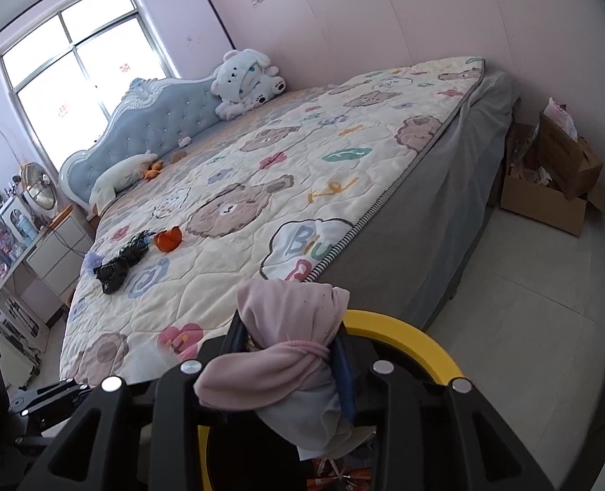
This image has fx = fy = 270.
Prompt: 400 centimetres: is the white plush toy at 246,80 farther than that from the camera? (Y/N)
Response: N

